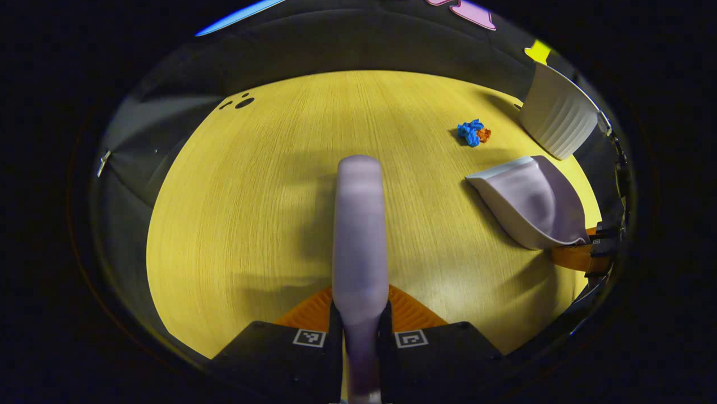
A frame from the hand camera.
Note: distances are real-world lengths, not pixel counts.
direct distance point (486, 106)–point (214, 169):
564 mm
depth to point (427, 196):
174 mm
distance from camera to point (444, 148):
209 mm
far object point (266, 223) vs point (214, 169):
point (214, 169)
